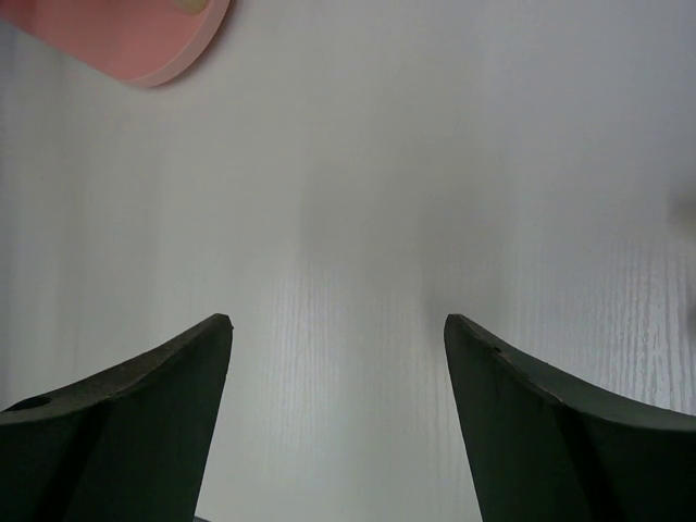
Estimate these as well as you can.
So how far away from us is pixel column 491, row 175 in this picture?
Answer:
26.5 centimetres
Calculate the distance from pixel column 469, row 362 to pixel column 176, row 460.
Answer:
8.0 centimetres
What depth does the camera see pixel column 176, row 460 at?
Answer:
10.0 centimetres
